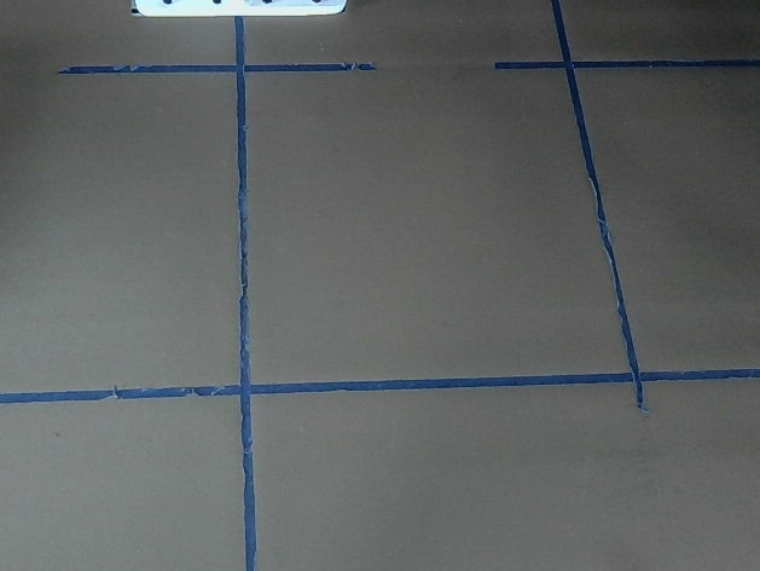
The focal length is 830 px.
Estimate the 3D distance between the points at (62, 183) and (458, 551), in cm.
56.6
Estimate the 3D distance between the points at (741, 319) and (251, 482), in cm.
54.3
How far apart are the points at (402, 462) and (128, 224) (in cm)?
38.6
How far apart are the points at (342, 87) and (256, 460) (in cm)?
45.5
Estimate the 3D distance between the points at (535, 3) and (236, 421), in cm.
65.9
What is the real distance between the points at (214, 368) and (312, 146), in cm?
28.7
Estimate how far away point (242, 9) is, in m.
1.019
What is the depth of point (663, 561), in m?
0.782
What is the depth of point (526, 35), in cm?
103.4
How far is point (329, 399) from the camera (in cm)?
83.5
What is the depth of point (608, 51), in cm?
102.7
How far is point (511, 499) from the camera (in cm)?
80.2
